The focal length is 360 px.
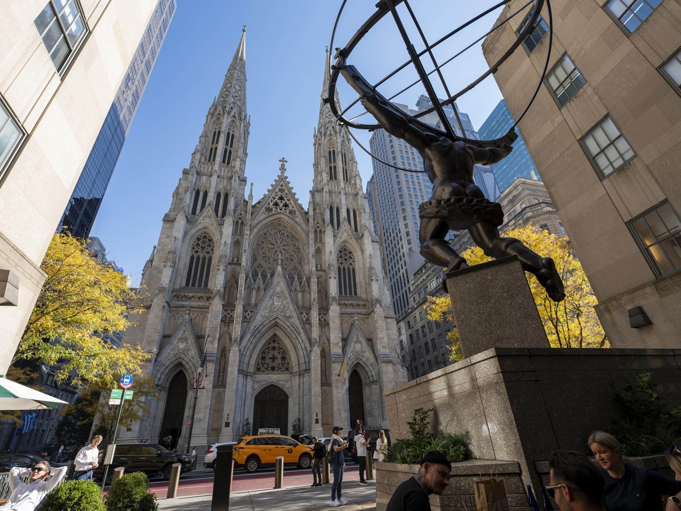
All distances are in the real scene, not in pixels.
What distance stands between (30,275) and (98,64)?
6.70 m

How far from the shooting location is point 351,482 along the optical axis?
37.0 ft

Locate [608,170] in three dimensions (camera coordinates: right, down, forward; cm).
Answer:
(848, -269, 1144)

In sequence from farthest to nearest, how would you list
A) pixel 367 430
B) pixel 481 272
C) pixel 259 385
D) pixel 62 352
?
1. pixel 259 385
2. pixel 367 430
3. pixel 62 352
4. pixel 481 272

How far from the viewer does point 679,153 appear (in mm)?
9490

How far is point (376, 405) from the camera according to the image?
99.4 feet

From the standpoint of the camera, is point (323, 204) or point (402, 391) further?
point (323, 204)

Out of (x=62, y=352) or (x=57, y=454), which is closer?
(x=62, y=352)

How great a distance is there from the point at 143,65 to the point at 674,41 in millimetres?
65565

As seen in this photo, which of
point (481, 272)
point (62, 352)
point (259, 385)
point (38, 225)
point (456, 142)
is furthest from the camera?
point (259, 385)

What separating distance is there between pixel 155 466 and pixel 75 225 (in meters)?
46.0

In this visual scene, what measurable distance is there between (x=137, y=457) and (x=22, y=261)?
11.3 meters

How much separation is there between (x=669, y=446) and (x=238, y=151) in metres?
42.3

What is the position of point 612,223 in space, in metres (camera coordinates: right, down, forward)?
(8.42, -0.99, 11.17)

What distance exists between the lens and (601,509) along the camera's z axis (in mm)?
2146

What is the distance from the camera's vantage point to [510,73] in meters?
15.8

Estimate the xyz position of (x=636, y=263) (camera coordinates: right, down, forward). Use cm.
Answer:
(857, 22, 1044)

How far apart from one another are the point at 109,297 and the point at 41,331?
3071 millimetres

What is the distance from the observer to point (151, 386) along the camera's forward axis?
84.1ft

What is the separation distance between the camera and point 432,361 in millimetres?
53191

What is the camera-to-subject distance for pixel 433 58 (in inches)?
262

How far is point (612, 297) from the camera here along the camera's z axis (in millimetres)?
11013
